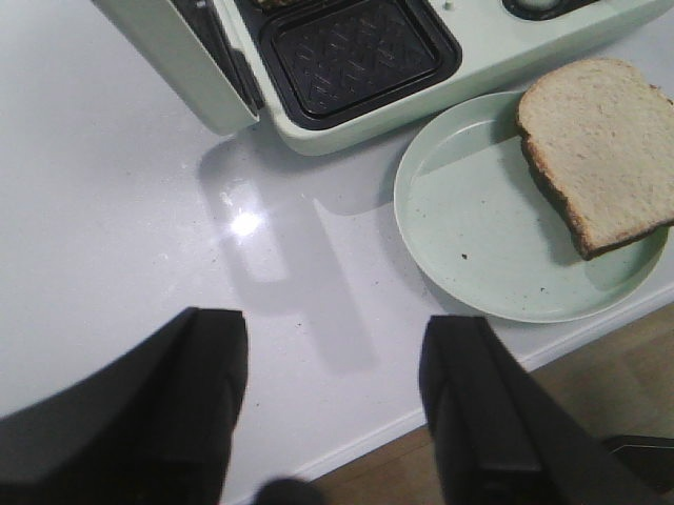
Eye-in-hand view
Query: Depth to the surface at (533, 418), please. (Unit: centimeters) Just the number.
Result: 8.1
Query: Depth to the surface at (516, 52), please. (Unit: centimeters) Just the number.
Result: 37.6
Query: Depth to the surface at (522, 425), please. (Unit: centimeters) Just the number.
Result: 7.9
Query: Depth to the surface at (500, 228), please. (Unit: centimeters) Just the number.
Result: 37.7
